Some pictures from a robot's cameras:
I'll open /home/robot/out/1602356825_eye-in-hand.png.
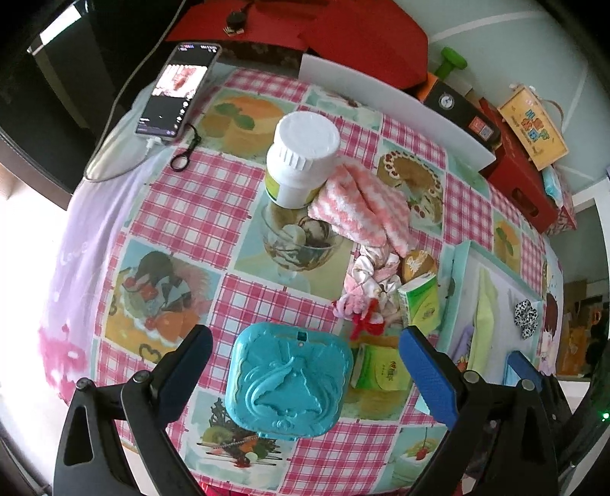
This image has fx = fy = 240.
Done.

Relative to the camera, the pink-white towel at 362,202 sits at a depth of 21.9 cm.
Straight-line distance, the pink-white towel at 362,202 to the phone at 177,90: 28.1 cm.
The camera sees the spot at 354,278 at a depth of 23.1 cm.
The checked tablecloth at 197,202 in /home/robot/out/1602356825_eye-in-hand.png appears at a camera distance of 22.8 cm.
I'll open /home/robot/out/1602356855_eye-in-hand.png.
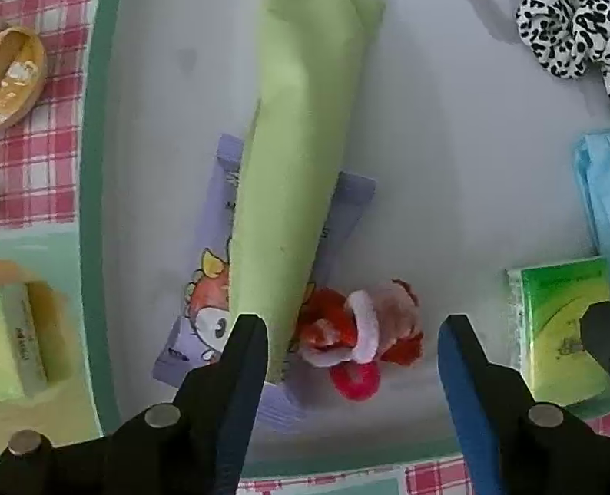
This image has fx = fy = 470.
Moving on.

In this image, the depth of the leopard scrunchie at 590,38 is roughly 17.0 cm.
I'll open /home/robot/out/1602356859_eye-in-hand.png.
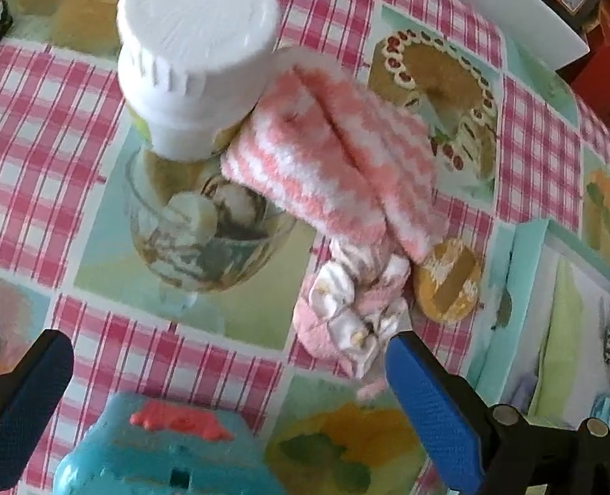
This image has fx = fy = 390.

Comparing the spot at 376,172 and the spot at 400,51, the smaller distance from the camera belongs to the spot at 376,172.
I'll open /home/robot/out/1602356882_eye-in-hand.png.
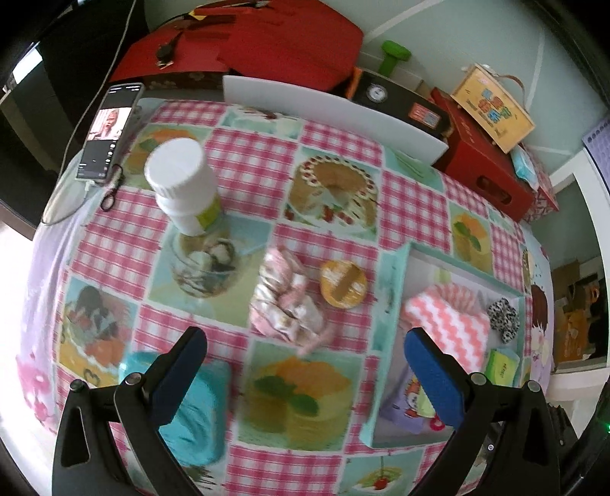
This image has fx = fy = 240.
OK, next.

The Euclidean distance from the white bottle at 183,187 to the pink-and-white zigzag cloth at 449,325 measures 25.8 cm.
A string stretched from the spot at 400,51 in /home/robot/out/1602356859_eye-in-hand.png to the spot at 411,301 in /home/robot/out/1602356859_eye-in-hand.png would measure 16.3 cm.
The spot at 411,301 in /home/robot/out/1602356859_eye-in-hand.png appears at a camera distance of 22.2 cm.
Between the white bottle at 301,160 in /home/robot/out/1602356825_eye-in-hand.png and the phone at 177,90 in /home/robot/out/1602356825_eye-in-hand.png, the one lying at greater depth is the phone.
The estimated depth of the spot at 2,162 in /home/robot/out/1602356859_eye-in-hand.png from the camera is 15.1 cm.
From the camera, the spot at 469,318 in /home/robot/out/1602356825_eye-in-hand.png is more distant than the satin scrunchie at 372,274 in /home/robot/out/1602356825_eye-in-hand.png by 3.4 cm.
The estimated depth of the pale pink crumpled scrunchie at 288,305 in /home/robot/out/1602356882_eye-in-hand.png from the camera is 21.0 cm.
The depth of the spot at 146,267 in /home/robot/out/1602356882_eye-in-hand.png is 21.2 cm.
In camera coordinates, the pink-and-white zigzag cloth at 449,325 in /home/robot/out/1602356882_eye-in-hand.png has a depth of 18.8 cm.
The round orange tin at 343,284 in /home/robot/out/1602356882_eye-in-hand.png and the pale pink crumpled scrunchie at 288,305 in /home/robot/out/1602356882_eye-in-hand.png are 6.0 cm apart.
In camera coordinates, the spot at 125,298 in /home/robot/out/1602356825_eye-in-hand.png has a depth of 19.2 cm.
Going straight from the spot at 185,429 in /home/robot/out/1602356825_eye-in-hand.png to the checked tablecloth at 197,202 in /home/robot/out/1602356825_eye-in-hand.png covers 25.1 cm.
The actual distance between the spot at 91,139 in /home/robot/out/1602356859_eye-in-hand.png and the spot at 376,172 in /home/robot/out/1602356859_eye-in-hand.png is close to 14.5 cm.
